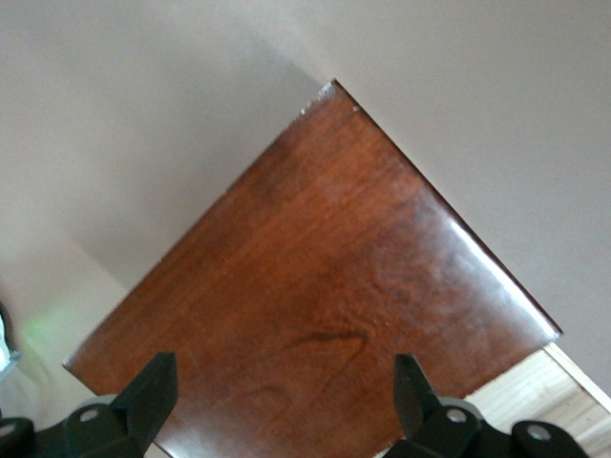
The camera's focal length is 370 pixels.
> What's the distance from my viewpoint to the spot at column 557, row 342, in m?
~0.51 m
> Range to the spot at column 484, row 237, in m?
~0.48 m
> Compare the depth of the spot at column 186, row 49 and the spot at column 53, row 437. Which is farther?
the spot at column 186, row 49
